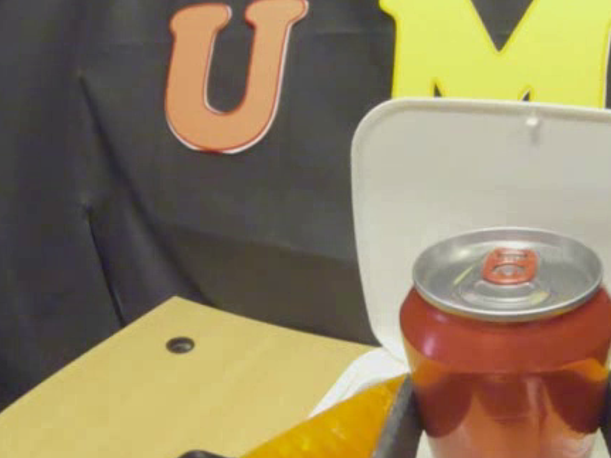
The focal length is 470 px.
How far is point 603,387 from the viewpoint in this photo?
102mm

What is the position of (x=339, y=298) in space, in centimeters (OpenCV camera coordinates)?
(5.3, 13.1, 76.3)

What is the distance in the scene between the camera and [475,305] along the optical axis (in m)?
0.100

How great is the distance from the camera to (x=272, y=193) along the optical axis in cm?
75.7

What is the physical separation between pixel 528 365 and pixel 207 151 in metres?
0.772

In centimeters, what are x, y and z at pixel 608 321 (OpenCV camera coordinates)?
(7.4, 2.9, 9.4)

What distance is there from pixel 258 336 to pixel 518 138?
0.723 meters

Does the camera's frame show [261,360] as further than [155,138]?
No

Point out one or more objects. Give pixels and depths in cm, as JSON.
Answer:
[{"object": "pop can", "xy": [508, 380], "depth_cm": 9.3}, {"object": "lid", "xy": [532, 182], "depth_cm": 19.9}]

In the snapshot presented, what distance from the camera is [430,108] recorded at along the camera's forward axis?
0.689 ft

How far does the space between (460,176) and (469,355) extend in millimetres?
143

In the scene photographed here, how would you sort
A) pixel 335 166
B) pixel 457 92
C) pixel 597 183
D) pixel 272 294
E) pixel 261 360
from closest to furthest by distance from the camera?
pixel 597 183 < pixel 457 92 < pixel 335 166 < pixel 261 360 < pixel 272 294

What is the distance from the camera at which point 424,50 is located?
56.9 centimetres

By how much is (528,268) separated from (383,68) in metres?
0.573

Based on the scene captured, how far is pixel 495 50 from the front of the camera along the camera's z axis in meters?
0.514

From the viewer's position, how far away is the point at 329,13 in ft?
2.093

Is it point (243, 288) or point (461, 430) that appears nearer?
point (461, 430)

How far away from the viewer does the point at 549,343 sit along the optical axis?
9.1 cm
